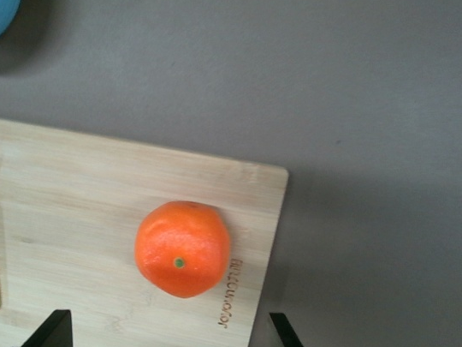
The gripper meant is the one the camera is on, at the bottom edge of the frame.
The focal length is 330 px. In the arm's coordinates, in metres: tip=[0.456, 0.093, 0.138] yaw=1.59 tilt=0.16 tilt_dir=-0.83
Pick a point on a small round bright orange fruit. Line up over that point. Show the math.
Small round bright orange fruit: at (180, 248)
Where the gripper would land: (189, 268)
Offset right in the picture ≈ -0.006 m
Offset up in the picture ≈ 0.016 m
Picture right, in the arm's axes = (cos(yaw), sin(yaw)) = (cos(1.59), sin(1.59)) = (-0.019, 1.000)
Picture up, in the arm's axes = (-sin(yaw), cos(yaw)) = (-1.000, -0.019)
Move = offset right · picture right + offset up · picture up = -0.006 · (-0.019, 1.000) + 0.016 · (-1.000, -0.019) = (-0.016, -0.006) m
Target = tip + move = (0.456, 0.093) + (-0.016, -0.006) = (0.440, 0.087) m
Length of the move = √((-0.016)² + (-0.006)²) = 0.017 m
Lined up before moving (within 0.02 m)? 0.017 < 0.02, so yes
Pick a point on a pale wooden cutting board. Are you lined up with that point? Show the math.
Pale wooden cutting board: at (86, 254)
Where the gripper would land: (189, 268)
Offset right in the picture ≈ -0.104 m
Offset up in the picture ≈ -0.009 m (measured in the arm's xy plane; from this camera angle, the point appears above the landing spot)
Picture right, in the arm's axes = (cos(yaw), sin(yaw)) = (cos(1.59), sin(1.59)) = (-0.019, 1.000)
Picture up, in the arm's axes = (-sin(yaw), cos(yaw)) = (-1.000, -0.019)
Move = offset right · picture right + offset up · picture up = -0.104 · (-0.019, 1.000) + (-0.009) · (-1.000, -0.019) = (0.011, -0.104) m
Target = tip + move = (0.456, 0.093) + (0.011, -0.104) = (0.467, -0.011) m
Length of the move = √(0.011² + (-0.104)²) = 0.105 m
Lined up (within 0.02 m)? 0.105 ≥ 0.02, so no
